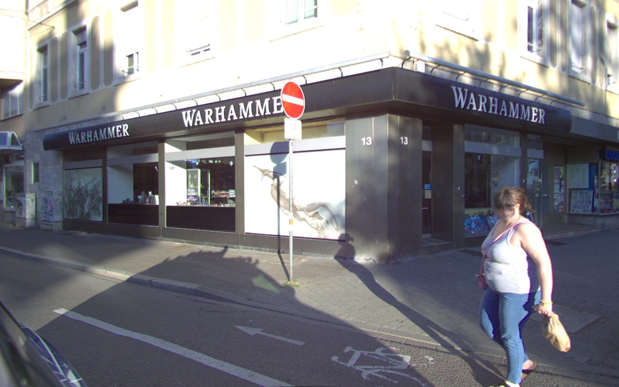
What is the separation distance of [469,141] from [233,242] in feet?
20.3

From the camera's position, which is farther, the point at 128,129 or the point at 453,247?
the point at 128,129

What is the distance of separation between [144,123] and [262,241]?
5013 mm

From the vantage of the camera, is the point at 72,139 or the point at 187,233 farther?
the point at 72,139

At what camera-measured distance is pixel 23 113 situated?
15.0 meters

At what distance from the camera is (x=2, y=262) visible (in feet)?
25.8

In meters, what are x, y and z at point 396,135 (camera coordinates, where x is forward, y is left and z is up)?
(6.31, -1.80, 1.07)

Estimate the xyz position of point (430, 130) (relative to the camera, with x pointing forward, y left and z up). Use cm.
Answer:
(774, -303, 146)

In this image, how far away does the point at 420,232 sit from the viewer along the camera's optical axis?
6.68 m

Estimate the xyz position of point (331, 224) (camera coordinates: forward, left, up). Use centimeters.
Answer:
(697, -58, -69)

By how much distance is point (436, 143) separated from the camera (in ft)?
25.5

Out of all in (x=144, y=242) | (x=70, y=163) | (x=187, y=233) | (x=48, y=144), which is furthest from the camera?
(x=70, y=163)

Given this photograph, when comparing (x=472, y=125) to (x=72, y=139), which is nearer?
(x=472, y=125)

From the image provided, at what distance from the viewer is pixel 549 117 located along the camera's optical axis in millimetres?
8108

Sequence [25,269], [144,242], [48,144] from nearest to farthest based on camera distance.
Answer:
[25,269] < [144,242] < [48,144]

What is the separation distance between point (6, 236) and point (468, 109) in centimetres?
1567

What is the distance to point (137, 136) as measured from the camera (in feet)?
31.0

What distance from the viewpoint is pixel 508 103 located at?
730 centimetres

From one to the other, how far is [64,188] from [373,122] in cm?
1262

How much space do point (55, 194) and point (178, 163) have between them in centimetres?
649

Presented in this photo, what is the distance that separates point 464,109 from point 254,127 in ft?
15.4

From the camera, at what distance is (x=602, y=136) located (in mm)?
10000

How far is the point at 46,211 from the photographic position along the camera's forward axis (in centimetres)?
1288
